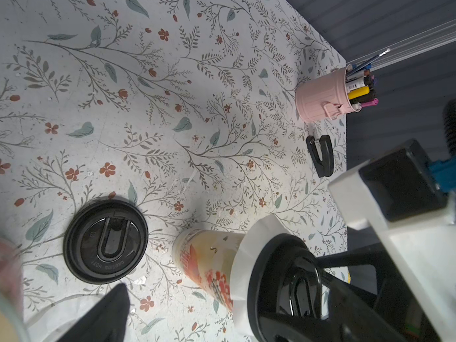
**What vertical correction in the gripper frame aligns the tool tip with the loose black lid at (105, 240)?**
Down 9.1 cm

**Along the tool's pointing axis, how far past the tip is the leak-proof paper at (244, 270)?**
5.8 cm

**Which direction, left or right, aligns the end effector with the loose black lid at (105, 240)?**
Left

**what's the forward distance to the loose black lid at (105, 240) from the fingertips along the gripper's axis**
12.4 cm

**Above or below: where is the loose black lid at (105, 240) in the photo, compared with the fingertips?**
Above

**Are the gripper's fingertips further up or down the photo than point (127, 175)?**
Down

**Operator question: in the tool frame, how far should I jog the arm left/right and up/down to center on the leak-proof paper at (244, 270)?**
Right 1.4 cm and down 5.7 cm

